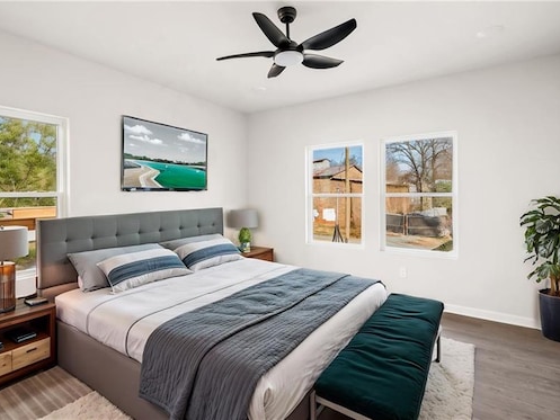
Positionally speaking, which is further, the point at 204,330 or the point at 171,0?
the point at 171,0

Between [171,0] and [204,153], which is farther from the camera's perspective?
[204,153]

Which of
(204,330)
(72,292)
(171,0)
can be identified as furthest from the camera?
(72,292)

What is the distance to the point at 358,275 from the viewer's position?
4388 mm

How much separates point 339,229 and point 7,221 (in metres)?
3.81

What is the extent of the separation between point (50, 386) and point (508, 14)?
442 cm

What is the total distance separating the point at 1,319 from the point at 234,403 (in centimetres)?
195

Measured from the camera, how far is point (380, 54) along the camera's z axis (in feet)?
10.4

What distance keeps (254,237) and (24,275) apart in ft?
10.4

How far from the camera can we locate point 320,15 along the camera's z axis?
2.47 metres

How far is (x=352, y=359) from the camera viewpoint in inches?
71.7

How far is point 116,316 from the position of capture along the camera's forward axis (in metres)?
2.19

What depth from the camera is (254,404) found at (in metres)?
1.44

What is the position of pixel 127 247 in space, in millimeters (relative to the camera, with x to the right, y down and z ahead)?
(-1587, 387, 3294)

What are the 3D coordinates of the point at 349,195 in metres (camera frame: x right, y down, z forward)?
(0.97, -0.21, 4.57)

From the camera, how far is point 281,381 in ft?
5.09

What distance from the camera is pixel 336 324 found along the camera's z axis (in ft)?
6.99

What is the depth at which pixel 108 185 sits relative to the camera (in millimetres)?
3385

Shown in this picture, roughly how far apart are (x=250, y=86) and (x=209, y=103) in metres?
0.89

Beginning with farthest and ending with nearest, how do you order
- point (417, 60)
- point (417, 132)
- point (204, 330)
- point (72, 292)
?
point (417, 132)
point (417, 60)
point (72, 292)
point (204, 330)

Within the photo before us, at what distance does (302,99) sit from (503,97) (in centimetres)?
234

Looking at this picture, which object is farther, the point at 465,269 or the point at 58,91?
the point at 465,269

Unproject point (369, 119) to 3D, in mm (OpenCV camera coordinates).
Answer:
(1157, -1180, 4275)
